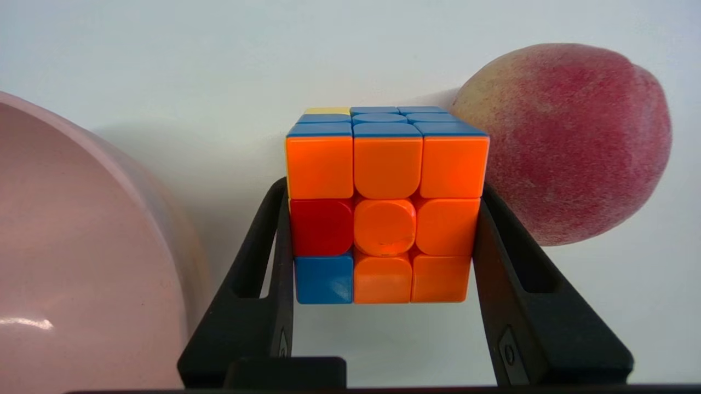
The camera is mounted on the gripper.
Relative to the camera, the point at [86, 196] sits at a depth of 6.6 inches.
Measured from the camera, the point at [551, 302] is 3.2 inches away.
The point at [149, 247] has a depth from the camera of 6.7 inches.
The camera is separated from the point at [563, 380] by 2.6 inches.
